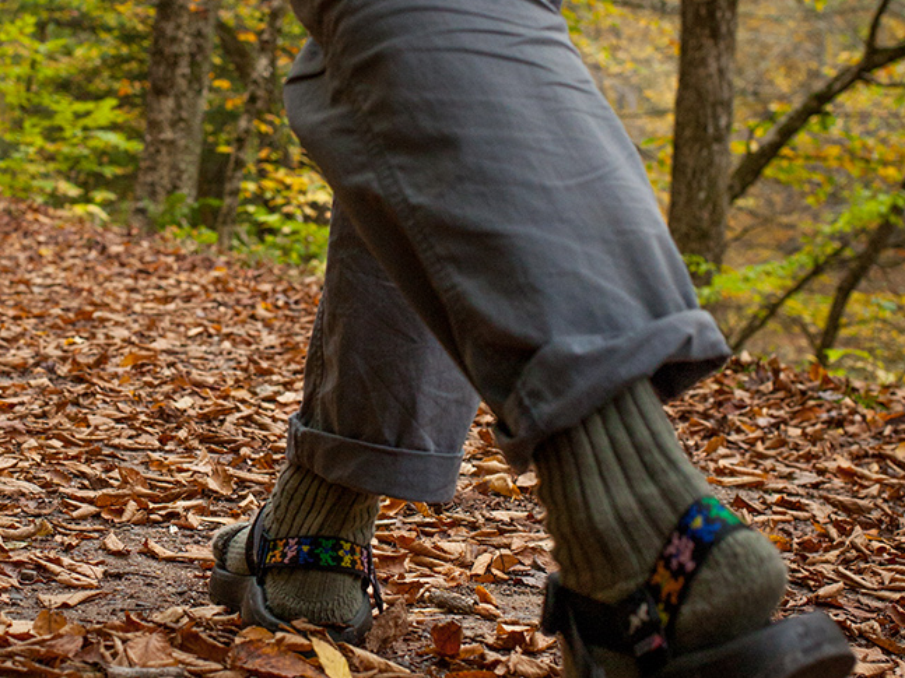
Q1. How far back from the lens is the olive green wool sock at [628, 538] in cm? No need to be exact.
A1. 113 centimeters

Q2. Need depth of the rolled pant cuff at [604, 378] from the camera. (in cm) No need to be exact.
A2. 110 centimeters

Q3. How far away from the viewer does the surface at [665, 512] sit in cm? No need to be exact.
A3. 112 centimeters

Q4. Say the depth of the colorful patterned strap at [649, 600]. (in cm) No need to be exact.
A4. 112 centimeters

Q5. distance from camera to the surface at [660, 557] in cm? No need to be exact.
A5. 112 centimeters

